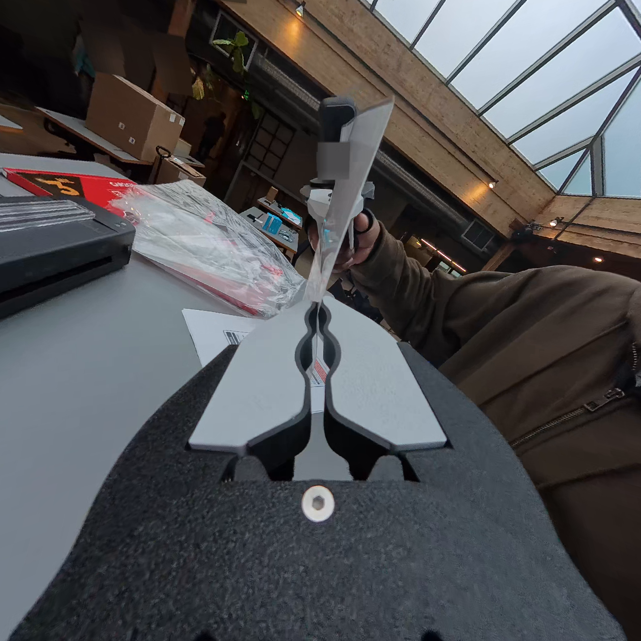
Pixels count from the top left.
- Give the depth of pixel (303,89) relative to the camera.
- 16 feet
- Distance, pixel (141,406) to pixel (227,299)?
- 1 foot
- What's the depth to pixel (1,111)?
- 12 feet
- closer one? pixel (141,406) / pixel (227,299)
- pixel (141,406)
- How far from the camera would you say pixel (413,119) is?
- 16 feet
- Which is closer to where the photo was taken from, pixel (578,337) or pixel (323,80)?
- pixel (578,337)
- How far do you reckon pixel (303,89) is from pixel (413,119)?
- 7 feet
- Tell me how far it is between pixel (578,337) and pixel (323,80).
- 20 feet
